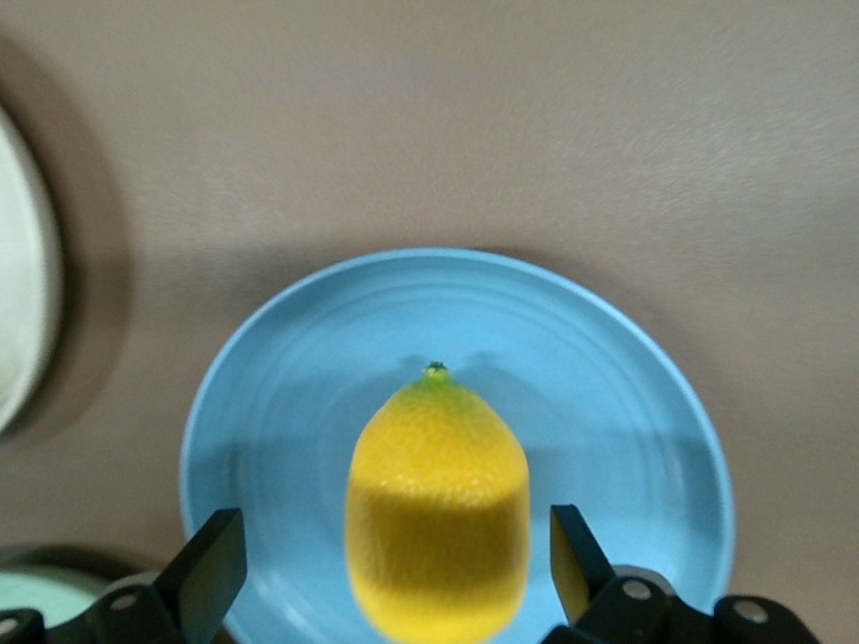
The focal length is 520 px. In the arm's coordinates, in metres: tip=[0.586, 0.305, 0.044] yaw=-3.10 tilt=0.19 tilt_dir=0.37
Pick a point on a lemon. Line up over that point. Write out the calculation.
Lemon: pixel (436, 495)
Spot straight below the gripper: (398, 513)
Offset right in the picture: about 0.015 m
Offset up in the picture: about 0.013 m
Picture right, in the arm's axes = (cos(yaw), sin(yaw)) = (cos(-3.10), sin(-3.10)) = (-0.999, -0.042)
Picture up, in the arm's axes = (-sin(yaw), cos(yaw)) = (0.042, -0.999)
Move = offset right * picture right + offset up * picture up = 0.015 * (-0.999, -0.042) + 0.013 * (0.042, -0.999) = (-0.014, -0.014) m
Goal = tip + move = (0.586, 0.305) + (-0.014, -0.014) = (0.572, 0.291) m
Distance to move = sqrt((-0.014)^2 + (-0.014)^2) = 0.01980 m
Lined up already (within 0.02 m)? 0.01980 < 0.02, so yes
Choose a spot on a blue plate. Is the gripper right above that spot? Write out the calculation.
Blue plate: pixel (612, 428)
Spot straight below the gripper: (398, 513)
Offset right in the picture: about 0.070 m
Offset up in the picture: about 0.017 m
Picture right, in the arm's axes = (cos(yaw), sin(yaw)) = (cos(-3.10), sin(-3.10)) = (-0.999, -0.042)
Picture up, in the arm's axes = (-sin(yaw), cos(yaw)) = (0.042, -0.999)
Move = offset right * picture right + offset up * picture up = 0.070 * (-0.999, -0.042) + 0.017 * (0.042, -0.999) = (-0.069, -0.020) m
Goal = tip + move = (0.586, 0.305) + (-0.069, -0.020) = (0.517, 0.285) m
Distance to move = sqrt((-0.069)^2 + (-0.020)^2) = 0.072 m
Lined up (within 0.02 m)? 0.072 >= 0.02, so no
